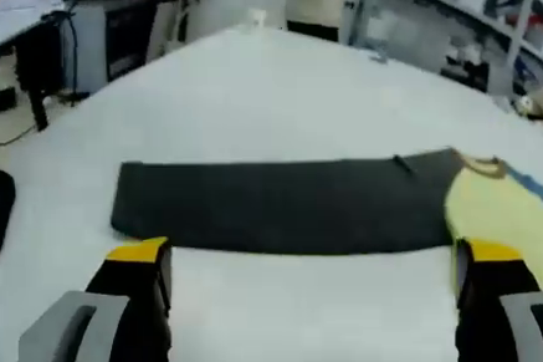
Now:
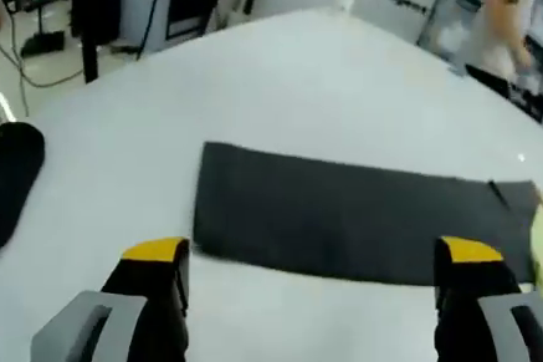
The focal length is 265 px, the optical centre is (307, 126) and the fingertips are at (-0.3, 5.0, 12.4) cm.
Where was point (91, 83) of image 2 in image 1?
[43, 132]
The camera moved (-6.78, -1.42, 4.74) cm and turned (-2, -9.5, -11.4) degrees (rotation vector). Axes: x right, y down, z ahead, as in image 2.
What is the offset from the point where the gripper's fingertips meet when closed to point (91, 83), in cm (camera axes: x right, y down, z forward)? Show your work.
Same point in image 1: (43, 132)
Lens distortion: too large to triangulate
Depth by eye ≈ 19.4 cm
Right of the camera ≈ -21.4 cm
Down from the camera ≈ -4.2 cm
From the fingertips = (right, down, depth) - fingertips = (-21.4, -4.2, 19.4) - (-0.3, 5.0, 12.4) = (-21.1, -9.2, 7.0) cm
Would closing now pinch that exact spot? no
